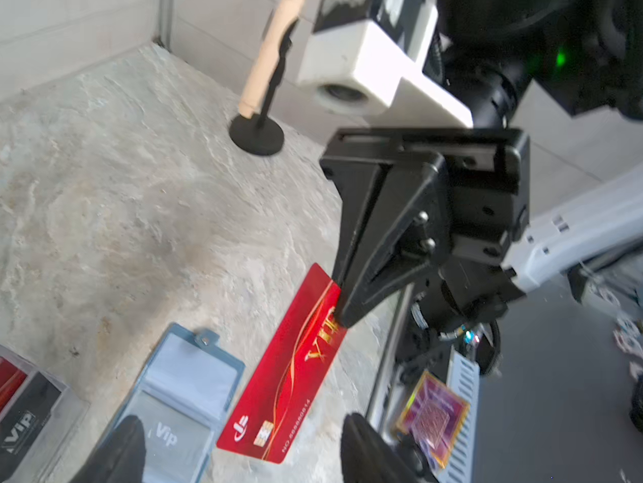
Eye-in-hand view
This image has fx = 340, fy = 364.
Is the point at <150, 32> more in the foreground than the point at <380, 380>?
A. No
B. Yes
A. No
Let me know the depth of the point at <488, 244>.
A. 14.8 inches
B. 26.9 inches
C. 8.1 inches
C. 8.1 inches
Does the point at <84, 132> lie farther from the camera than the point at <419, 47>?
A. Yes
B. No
A. Yes
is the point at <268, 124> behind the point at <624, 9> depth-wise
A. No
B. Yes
B. Yes
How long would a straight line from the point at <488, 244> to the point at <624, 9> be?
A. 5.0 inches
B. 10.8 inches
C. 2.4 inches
A. 5.0 inches
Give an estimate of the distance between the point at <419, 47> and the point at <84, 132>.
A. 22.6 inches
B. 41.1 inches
A. 22.6 inches
